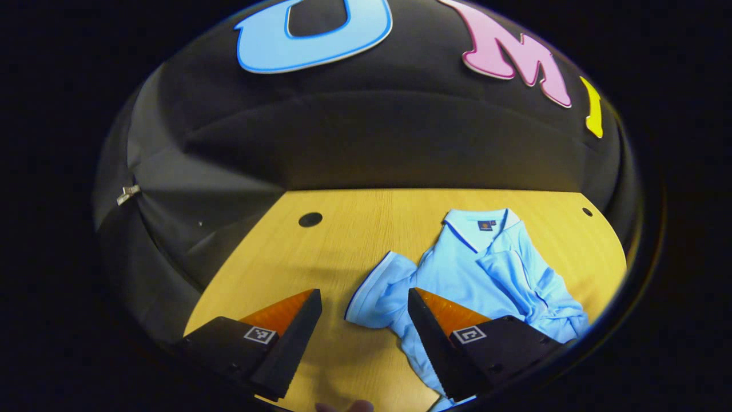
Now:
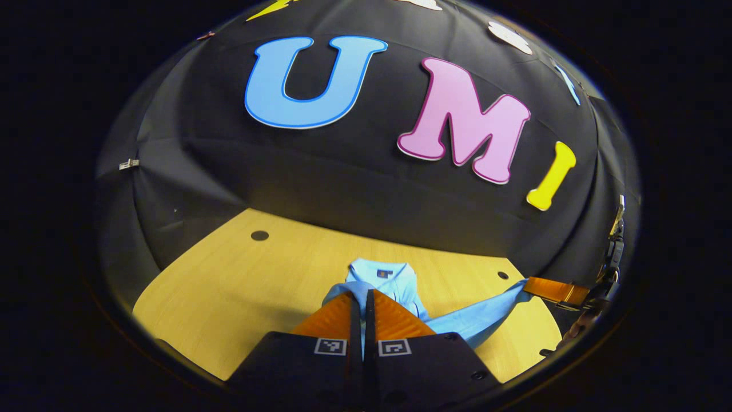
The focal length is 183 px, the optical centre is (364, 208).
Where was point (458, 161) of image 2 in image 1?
[529, 82]
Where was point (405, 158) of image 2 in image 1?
[478, 77]
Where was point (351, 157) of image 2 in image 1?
[413, 82]
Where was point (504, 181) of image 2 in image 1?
[569, 105]
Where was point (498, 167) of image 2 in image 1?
[560, 91]
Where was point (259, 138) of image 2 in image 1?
[275, 93]
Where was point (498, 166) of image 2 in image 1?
[560, 90]
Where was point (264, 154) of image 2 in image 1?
[289, 110]
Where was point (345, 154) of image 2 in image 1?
[404, 79]
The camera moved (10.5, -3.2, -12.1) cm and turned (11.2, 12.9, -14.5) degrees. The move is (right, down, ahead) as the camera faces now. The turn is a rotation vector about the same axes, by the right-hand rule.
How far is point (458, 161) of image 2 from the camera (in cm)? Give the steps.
Same point in image 1: (529, 82)
Lens distortion: too large to triangulate
Estimated depth: about 39.0 cm
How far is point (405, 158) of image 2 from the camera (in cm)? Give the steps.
Same point in image 1: (478, 77)
Lens distortion: too large to triangulate
Estimated depth: about 39.7 cm
